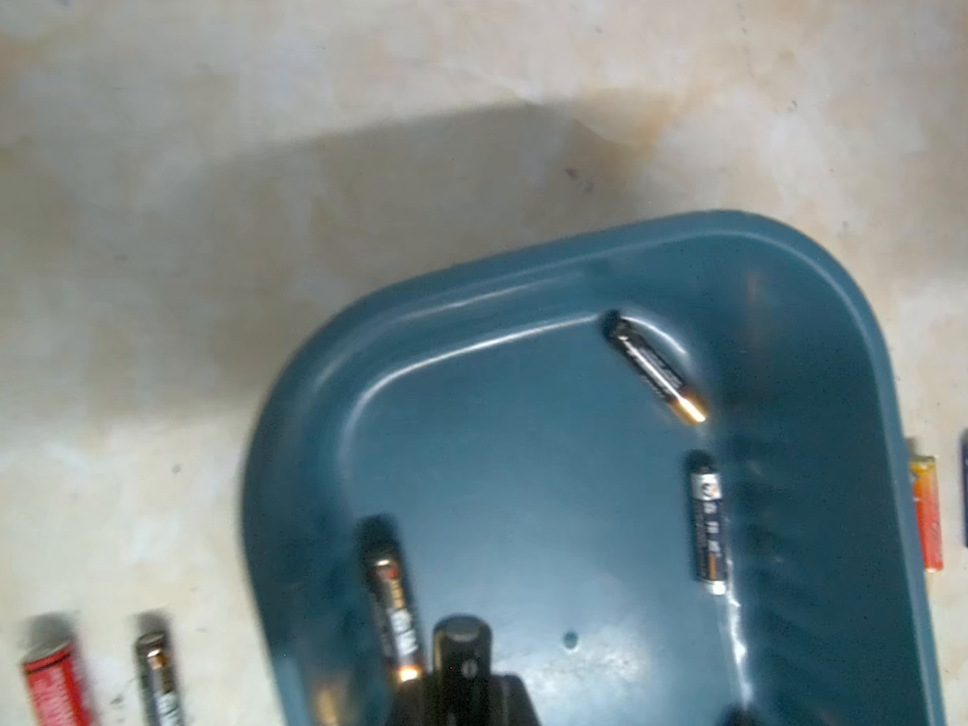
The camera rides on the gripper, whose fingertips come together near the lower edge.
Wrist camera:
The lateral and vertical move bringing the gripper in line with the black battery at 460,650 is 0.002 m to the left and 0.017 m up.
